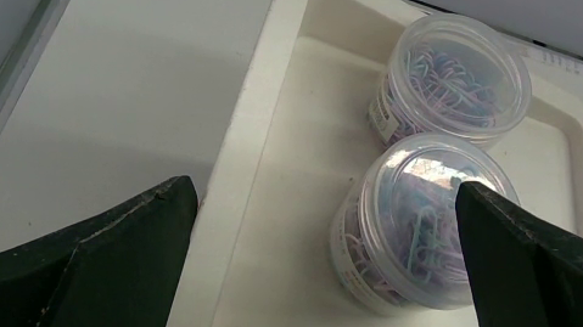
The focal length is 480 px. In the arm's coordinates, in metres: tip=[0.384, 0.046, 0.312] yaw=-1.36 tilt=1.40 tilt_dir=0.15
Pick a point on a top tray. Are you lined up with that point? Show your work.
Top tray: at (267, 84)
Going straight down, the gripper lands at: (285, 236)
Error right in the image ≈ -0.019 m
Error up in the image ≈ 0.047 m
Image right, in the arm's axes = (cos(yaw), sin(yaw)) = (cos(-1.36), sin(-1.36)) = (0.209, -0.978)
Image up, in the arm's axes = (-sin(yaw), cos(yaw)) = (0.978, 0.209)
Move = error right * image right + error up * image up = -0.019 * (0.209, -0.978) + 0.047 * (0.978, 0.209) = (0.042, 0.028) m
New position = tip + move = (0.384, 0.046) + (0.042, 0.028) = (0.426, 0.074) m
Length of the move = sqrt(0.042^2 + 0.028^2) = 0.050 m
Lined up (within 0.02 m)? 0.050 >= 0.02, so no
